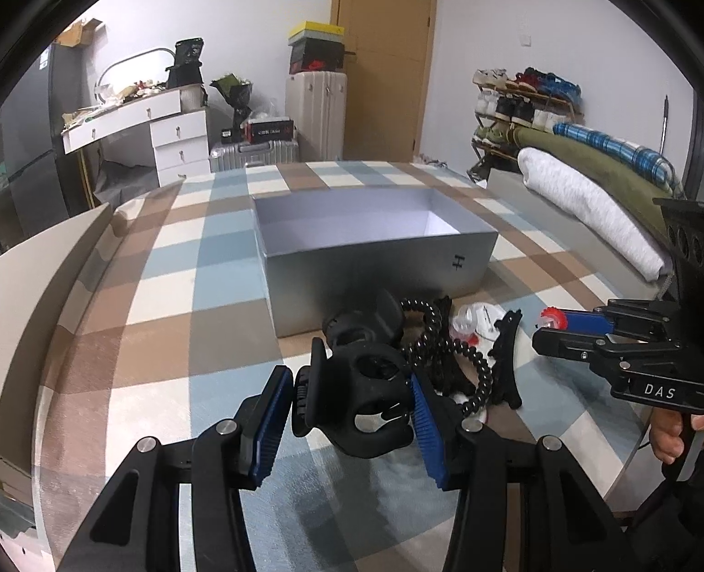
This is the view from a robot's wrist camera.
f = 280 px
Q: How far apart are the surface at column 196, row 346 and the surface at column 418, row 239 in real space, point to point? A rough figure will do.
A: Around 7 inches
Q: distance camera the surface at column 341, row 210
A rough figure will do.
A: Around 10 inches
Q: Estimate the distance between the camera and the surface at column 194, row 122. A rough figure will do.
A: Around 48 inches
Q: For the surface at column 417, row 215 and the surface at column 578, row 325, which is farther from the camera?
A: The surface at column 417, row 215
